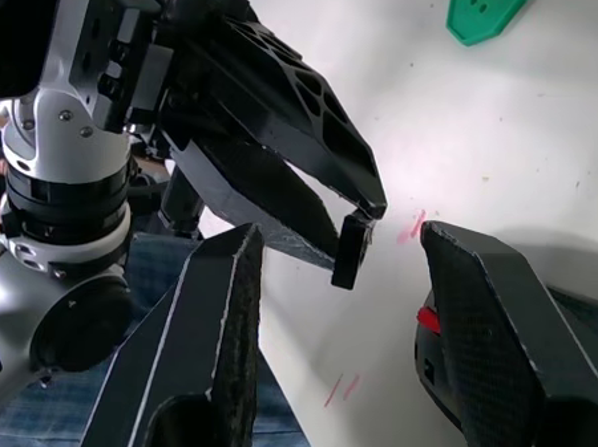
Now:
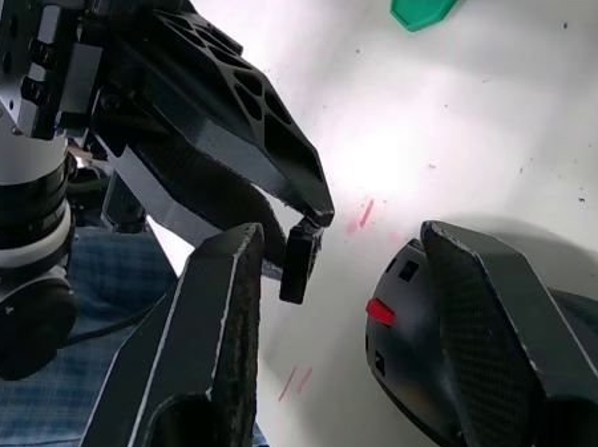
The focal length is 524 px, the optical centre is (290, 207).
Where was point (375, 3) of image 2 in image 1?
[431, 18]
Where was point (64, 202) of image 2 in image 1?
[125, 203]
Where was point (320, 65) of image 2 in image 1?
[375, 78]
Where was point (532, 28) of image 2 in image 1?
[591, 42]
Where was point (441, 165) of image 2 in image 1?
[495, 177]
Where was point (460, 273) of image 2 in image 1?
on the gripper
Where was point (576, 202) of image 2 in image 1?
out of view
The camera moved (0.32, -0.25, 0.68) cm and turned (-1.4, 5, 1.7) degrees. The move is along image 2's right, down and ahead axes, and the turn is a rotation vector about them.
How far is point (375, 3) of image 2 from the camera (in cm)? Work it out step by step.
Same point in image 1: (431, 18)
Lens distortion: small
Without the rotation = (431, 18) rotated by (1.4, -5, -1.7) degrees = (378, 4)
Disparity in x = 378 - 375 = 3 px, too small to triangulate
Estimated depth ~ 27.9 cm
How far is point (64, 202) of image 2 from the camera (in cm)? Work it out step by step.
Same point in image 1: (125, 203)
Lens distortion: small
Without the rotation = (125, 203) rotated by (1.4, -5, -1.7) degrees = (73, 196)
Disparity in x = 73 - 64 = 9 px, too small to triangulate
Estimated depth ~ 26.6 cm
